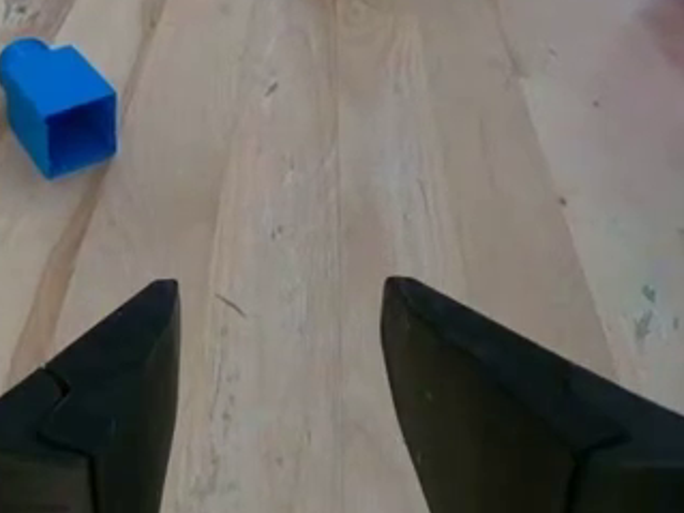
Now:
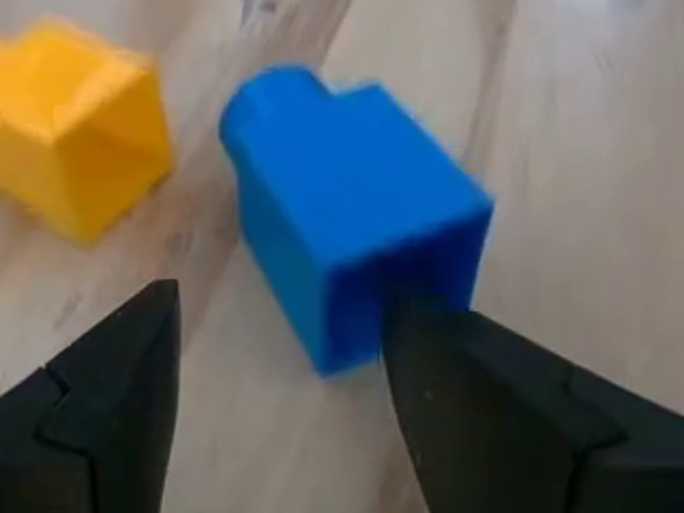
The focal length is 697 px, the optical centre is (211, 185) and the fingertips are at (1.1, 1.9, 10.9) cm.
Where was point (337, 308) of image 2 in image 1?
[51, 142]
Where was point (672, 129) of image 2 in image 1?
[224, 75]
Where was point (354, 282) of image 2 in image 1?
[56, 122]
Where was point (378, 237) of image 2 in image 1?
[66, 106]
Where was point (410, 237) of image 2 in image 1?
[79, 105]
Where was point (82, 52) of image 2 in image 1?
out of view
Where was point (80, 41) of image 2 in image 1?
out of view
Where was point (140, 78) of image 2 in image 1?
out of view
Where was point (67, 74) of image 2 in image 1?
out of view
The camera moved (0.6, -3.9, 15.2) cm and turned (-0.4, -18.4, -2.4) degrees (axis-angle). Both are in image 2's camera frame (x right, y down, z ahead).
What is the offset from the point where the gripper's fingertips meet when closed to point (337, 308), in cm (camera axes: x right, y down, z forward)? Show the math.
Match in image 1: (51, 142)
Lens distortion: small
Corrected for the turn = (51, 142) rotated by (0.4, 18.4, 2.4) degrees = (280, 136)
Parallax in y = 136 - 308 = -172 px
Pixels from centre = 136 - 185 = -49 px
Depth = (focal length · move down - pixels from centre · move ahead) / parallax = (697 · (-3.9) - (-49) · 15.2) / (-172) = (-2718.3 - (-744.8)) / (-172) = -1973.5 / (-172) = 11.5 cm
Right of the camera = (x - centre x) · depth / focal length = (337 - 211) · 11.5 / 697 = 2.1 cm
Down from the camera = (y - centre y) · depth / focal length = (308 - 185) · 11.5 / 697 = 2.0 cm
Offset = (right, down, depth) - fingertips = (2.1, 2.0, 11.5) - (1.1, 1.9, 10.9) = (1.0, 0.1, 0.6) cm
If I closed now, would that point be between the fingertips? yes
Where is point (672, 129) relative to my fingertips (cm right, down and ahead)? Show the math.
Match in image 1: (224, 75)
Lens distortion: small
Corrected for the turn = (224, 75) rotated by (0.4, 18.4, 2.4) degrees = (463, 69)
Parallax in x = 463 - 672 = -209 px
Pixels from centre = 463 - 211 = 252 px
Depth = (focal length · move right - pixels from centre · move ahead) / parallax = (697 · 0.6 - 252 · 15.2) / (-209) = (418.2 - 3830.4) / (-209) = -3412.2 / (-209) = 16.3 cm
Right of the camera = (x - centre x) · depth / focal length = (672 - 211) · 16.3 / 697 = 10.8 cm
Down from the camera = (y - centre y) · depth / focal length = (129 - 185) · 16.3 / 697 = -1.3 cm
Offset = (right, down, depth) - fingertips = (10.8, -1.3, 16.3) - (1.1, 1.9, 10.9) = (9.7, -3.2, 5.4) cm
If I closed now, would that point be between the fingertips? no
